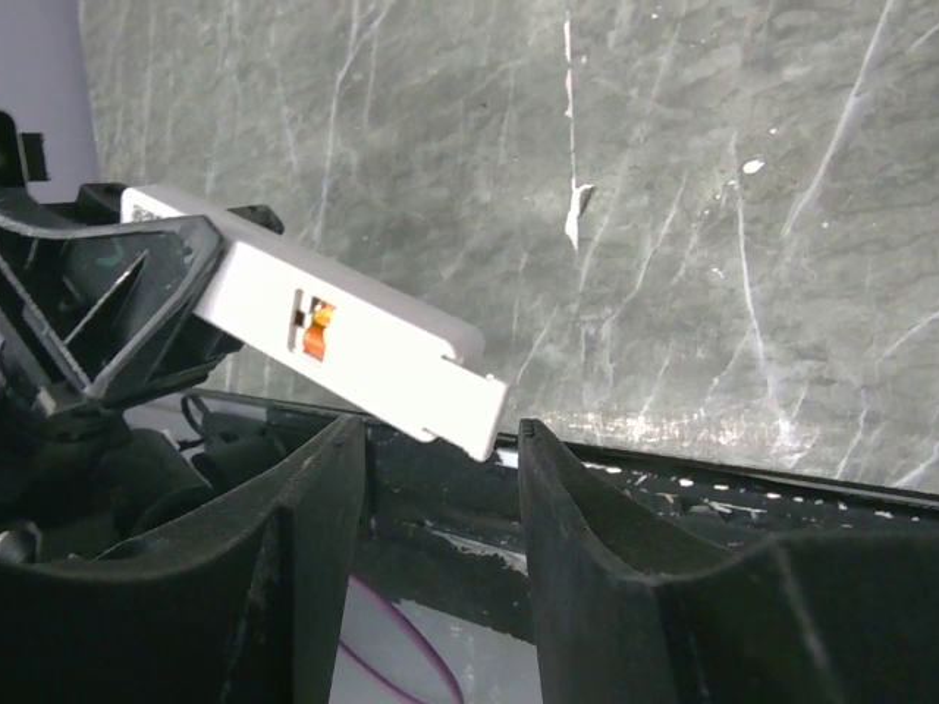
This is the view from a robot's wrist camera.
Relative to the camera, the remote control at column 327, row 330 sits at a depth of 204 mm.
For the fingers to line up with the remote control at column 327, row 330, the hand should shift 37 mm left.
